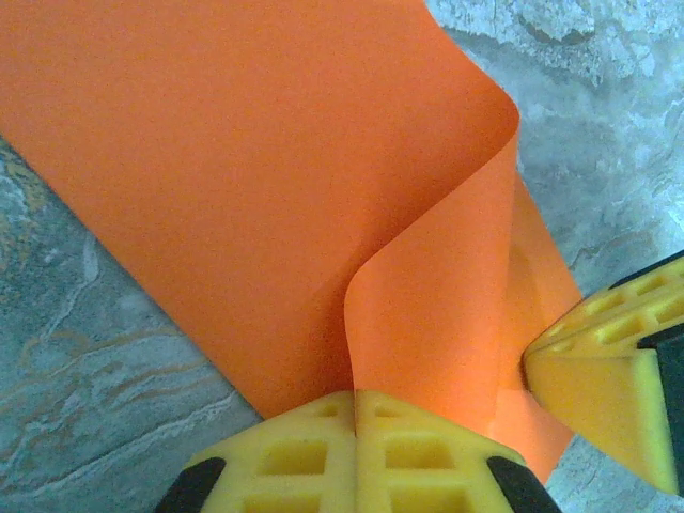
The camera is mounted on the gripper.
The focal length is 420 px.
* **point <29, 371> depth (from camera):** 2.7in
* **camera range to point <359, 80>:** 3.9in
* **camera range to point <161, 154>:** 3.1in
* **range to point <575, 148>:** 5.5in
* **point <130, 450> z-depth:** 3.0in
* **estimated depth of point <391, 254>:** 3.9in
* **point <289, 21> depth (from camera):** 3.6in
